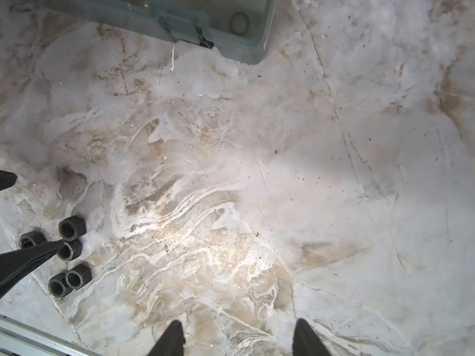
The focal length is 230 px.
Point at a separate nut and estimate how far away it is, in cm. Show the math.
Pixel: (72, 229)
Endpoints: (60, 234), (84, 222)
Size in the image = √((84 − 60)² + (234 − 222)²) = 27 px
Actual size ≈ 2.6 cm
Distance = focal length × actual size ÷ size in the image = 230 × 2.6 ÷ 27 = 22.1 cm
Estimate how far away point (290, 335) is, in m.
0.223
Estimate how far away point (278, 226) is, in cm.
20.4
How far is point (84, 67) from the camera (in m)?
0.202
